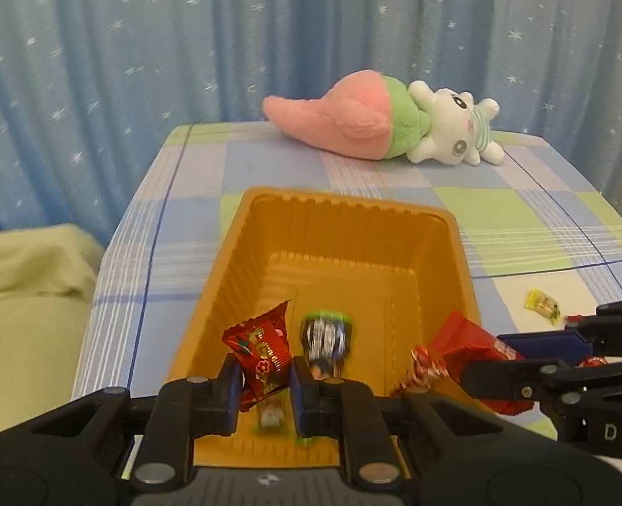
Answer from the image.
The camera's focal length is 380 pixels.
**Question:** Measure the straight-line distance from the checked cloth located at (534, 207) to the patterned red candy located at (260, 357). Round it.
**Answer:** Looks like 53 cm.

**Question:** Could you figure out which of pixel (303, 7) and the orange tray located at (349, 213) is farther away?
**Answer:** Pixel (303, 7), I'd say.

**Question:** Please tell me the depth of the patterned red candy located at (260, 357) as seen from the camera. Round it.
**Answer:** It's 14 cm away.

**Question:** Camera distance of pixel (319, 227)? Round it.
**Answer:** That's 39 cm.

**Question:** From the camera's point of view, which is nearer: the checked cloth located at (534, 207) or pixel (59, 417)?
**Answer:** I'd say pixel (59, 417).

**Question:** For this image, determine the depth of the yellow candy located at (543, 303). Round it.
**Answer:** About 36 cm.

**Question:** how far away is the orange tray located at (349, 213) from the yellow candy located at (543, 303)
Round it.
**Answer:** It's about 24 cm.

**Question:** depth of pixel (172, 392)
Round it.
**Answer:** Somewhere near 9 cm.

